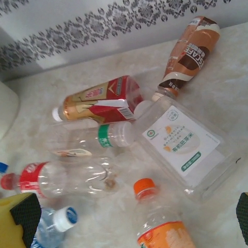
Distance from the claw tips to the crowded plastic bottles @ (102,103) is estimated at twenty-six centimetres.
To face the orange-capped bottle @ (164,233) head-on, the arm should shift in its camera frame down.
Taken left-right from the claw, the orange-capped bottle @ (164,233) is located three centimetres right.
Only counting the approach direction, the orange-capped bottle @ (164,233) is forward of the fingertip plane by eight centimetres.
